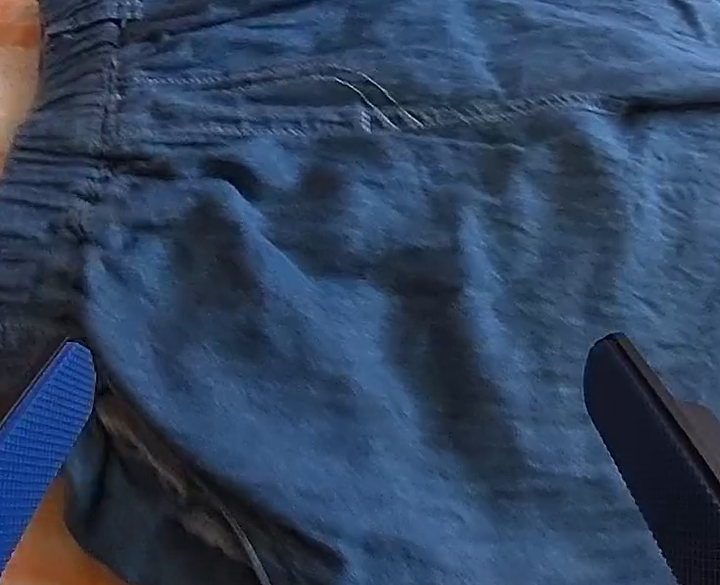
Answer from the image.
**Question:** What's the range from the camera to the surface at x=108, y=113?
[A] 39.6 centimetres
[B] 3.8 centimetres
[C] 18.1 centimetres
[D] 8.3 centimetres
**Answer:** C

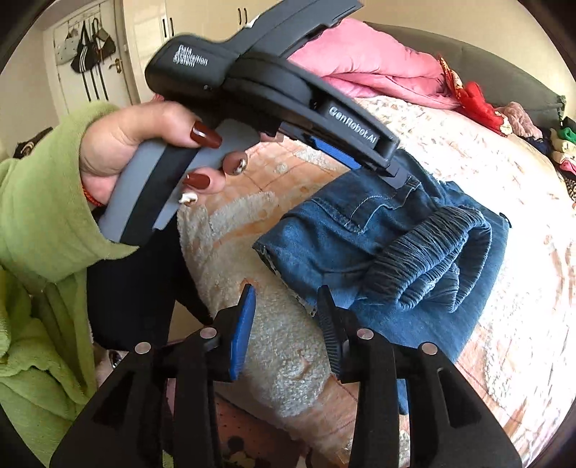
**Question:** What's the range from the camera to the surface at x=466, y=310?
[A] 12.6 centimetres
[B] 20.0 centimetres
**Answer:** A

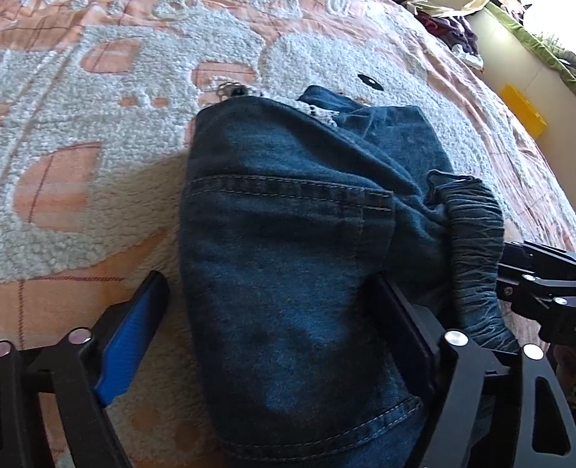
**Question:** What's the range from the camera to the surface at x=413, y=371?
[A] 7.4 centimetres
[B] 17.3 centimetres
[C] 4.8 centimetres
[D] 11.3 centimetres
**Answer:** A

